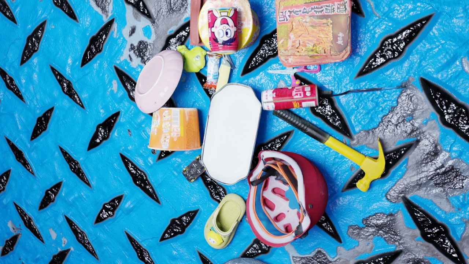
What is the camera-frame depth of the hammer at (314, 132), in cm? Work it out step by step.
Edges: (274, 110), (366, 191)
Real size across the line of sight ≈ 30.3 cm
Size in pixels = √((366 − 274)² + (191 − 110)²) = 123 px
Focal length ≈ 340 px
Distance from the camera = focal length × real size / size in pixels = 340 × 30.3 / 123 = 83.8 cm
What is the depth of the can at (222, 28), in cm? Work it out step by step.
Edges: (222, 7), (223, 54)
Real size across the line of sight ≈ 10.2 cm
Size in pixels = √((223 − 222)² + (54 − 7)²) = 47 px
Distance from the camera = focal length × real size / size in pixels = 340 × 10.2 / 47 = 73.8 cm
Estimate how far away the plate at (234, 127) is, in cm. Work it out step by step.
Edges: (239, 83), (221, 183)
Real size across the line of sight ≈ 26.8 cm
Size in pixels = √((239 − 221)² + (183 − 83)²) = 102 px
Distance from the camera = focal length × real size / size in pixels = 340 × 26.8 / 102 = 89.3 cm
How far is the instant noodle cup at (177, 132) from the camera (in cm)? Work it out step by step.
Edges: (150, 129), (199, 129)
Real size across the line of sight ≈ 13.5 cm
Size in pixels = 199 − 150 = 49 px
Distance from the camera = focal length × real size / size in pixels = 340 × 13.5 / 49 = 93.7 cm
